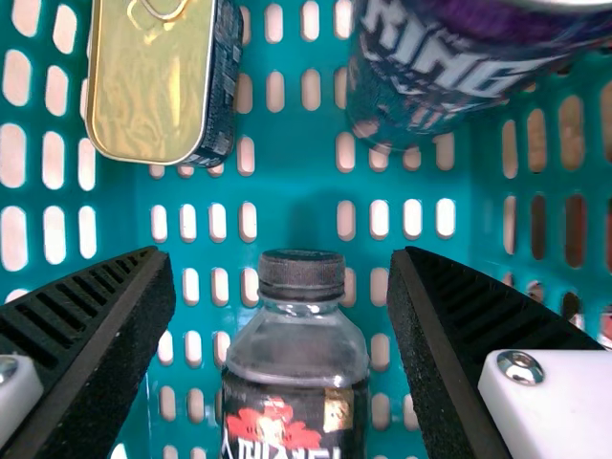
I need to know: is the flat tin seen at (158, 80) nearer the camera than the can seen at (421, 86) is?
No.
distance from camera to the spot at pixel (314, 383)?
About 0.148 meters.
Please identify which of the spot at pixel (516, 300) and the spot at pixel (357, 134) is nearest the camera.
The spot at pixel (516, 300).
